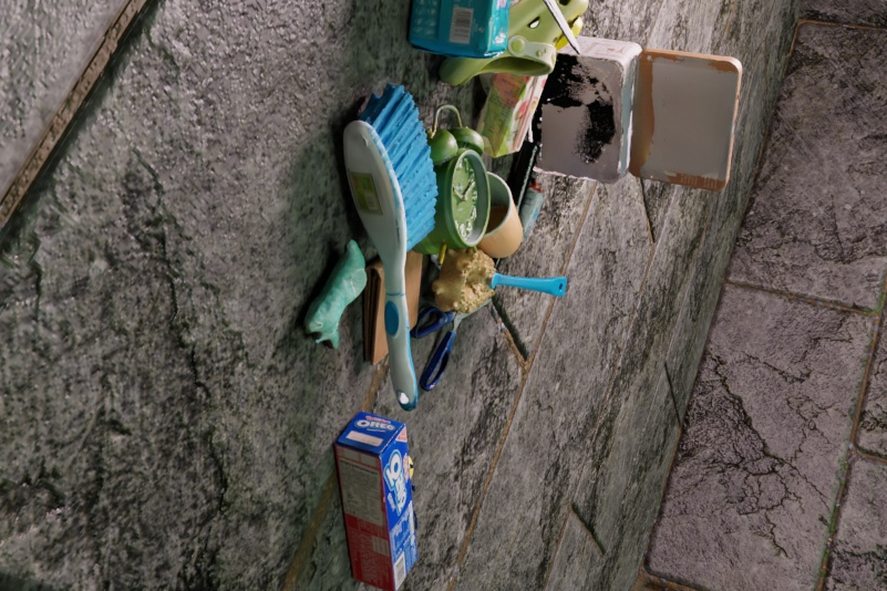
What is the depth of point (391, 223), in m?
0.935
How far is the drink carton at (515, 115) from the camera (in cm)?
115.9
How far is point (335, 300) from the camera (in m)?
0.915
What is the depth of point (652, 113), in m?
1.265
